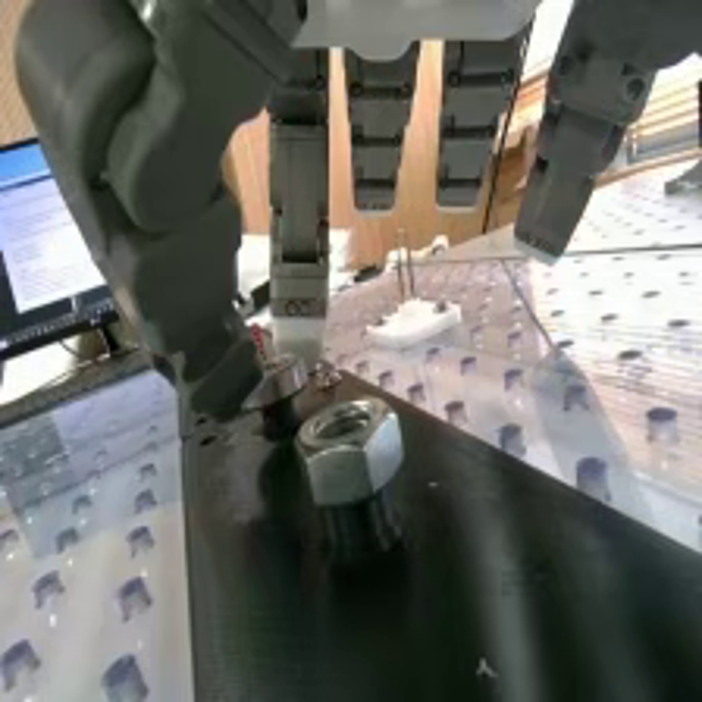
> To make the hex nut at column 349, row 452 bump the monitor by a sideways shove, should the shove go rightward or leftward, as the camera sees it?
Leftward
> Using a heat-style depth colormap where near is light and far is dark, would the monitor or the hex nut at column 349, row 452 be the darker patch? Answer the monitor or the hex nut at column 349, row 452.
The monitor
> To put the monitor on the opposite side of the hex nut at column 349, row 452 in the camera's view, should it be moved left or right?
Right
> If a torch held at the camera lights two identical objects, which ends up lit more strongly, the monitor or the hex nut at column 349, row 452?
The hex nut
